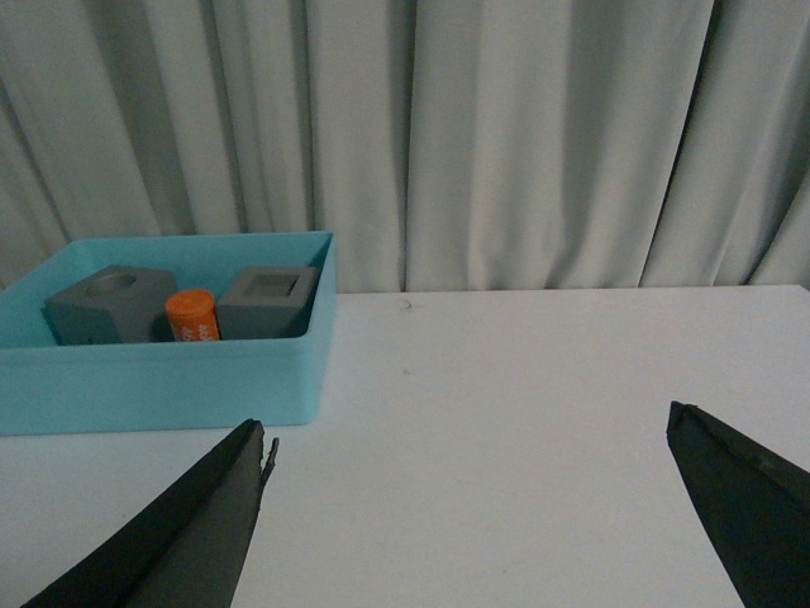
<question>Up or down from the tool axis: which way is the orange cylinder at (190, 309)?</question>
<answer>down</answer>
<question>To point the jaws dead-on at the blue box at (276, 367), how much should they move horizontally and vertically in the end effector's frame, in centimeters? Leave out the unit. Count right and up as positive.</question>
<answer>-11.9, -18.7</answer>
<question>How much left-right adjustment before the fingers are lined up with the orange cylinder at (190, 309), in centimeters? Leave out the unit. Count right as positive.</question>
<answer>-22.0</answer>
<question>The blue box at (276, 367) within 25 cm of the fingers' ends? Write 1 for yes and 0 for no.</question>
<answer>0</answer>
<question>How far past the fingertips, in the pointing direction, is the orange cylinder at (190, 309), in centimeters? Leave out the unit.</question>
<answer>35.0</answer>
